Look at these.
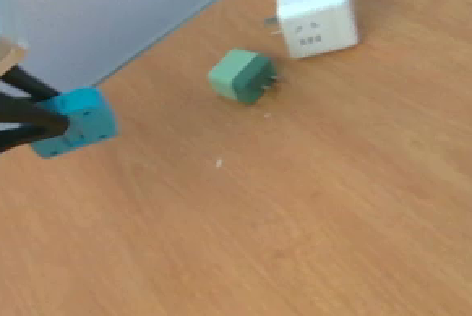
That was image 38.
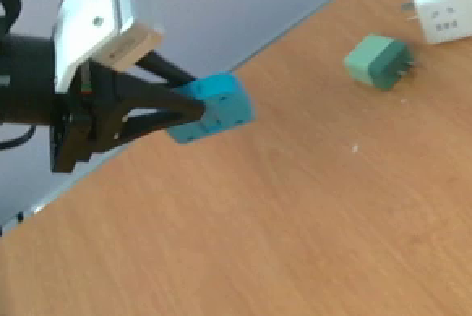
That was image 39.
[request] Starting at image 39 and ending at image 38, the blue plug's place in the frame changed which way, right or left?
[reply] left
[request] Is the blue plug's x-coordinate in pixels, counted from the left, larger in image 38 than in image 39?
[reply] no
